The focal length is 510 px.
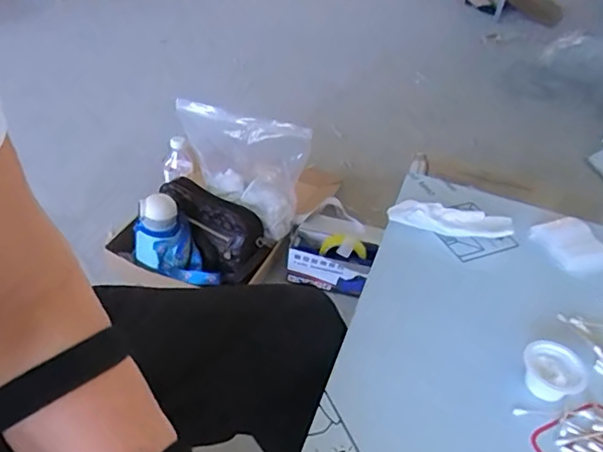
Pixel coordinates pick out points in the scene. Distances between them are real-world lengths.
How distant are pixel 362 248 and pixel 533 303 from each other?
22.22 inches

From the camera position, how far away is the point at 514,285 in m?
0.58

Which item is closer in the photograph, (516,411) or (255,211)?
(516,411)

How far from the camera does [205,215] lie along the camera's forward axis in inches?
43.13

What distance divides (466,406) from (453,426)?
0.03 m

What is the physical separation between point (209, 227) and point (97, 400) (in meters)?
0.82

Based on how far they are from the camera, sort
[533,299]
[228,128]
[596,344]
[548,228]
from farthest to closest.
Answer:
[228,128] > [548,228] > [533,299] > [596,344]

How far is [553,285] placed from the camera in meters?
0.57

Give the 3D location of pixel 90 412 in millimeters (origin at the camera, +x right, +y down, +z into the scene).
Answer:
(-112, 99, 277)

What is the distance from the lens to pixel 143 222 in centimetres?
101.4

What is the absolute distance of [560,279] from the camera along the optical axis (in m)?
0.58

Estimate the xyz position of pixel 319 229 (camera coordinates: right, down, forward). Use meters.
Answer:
(0.043, 0.008, 1.186)

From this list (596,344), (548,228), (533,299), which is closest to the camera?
(596,344)

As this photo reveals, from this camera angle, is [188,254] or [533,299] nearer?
[533,299]

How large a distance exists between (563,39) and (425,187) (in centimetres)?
219.3

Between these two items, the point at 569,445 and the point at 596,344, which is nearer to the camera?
the point at 569,445

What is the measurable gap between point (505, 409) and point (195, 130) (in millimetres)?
973

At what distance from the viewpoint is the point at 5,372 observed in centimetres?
28.1

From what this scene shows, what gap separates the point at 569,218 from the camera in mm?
642

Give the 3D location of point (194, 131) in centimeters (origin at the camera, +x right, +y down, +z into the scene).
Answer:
(-25.3, -22.5, 123.0)

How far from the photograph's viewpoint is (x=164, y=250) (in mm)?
1031

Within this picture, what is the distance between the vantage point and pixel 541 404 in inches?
17.49

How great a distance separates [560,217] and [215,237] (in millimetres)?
680
